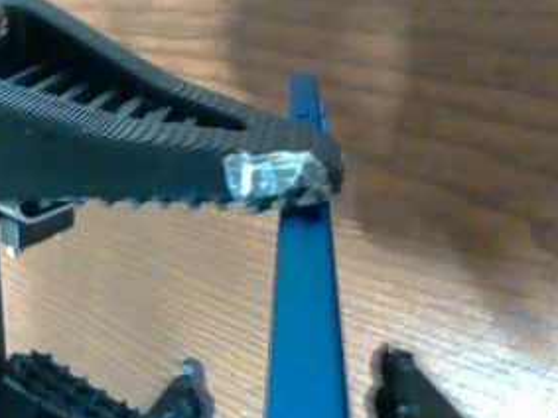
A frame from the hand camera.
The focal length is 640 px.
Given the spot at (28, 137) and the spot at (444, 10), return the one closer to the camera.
The closer one is the spot at (28, 137).
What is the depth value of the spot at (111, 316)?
It's about 314 mm away.
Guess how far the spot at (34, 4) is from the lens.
It's 108 mm away.
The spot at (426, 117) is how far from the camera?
Around 221 mm.
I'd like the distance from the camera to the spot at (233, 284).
That's 266 mm.
